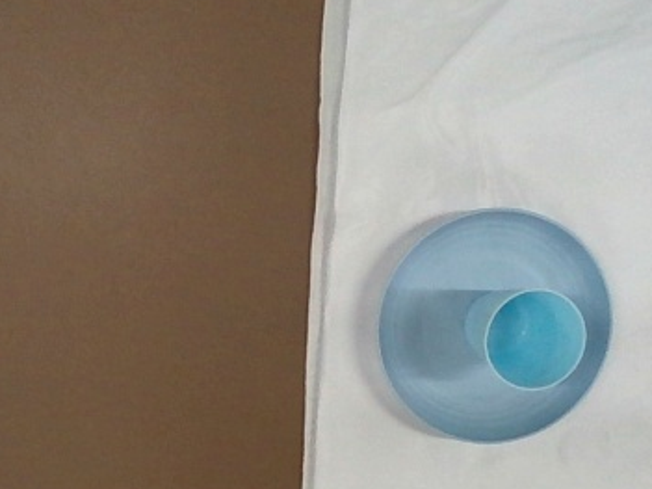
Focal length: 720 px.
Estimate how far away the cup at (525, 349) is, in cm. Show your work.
Real size ≈ 7.8 cm
Edge pixels: (525, 290), (525, 389)
Size in pixels = 389 - 290 = 99 px
Depth = focal length · real size / size in pixels = 720 · 7.8 / 99 = 56.7 cm
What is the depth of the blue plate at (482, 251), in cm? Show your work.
Real size ≈ 19.8 cm
Edge pixels: (411, 408), (577, 242)
Size in pixels = √((577 - 411)² + (408 - 242)²) = 235 px
Depth = focal length · real size / size in pixels = 720 · 19.8 / 235 = 60.7 cm
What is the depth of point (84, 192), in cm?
60.2
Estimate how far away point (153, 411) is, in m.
0.630
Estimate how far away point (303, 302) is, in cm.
61.7
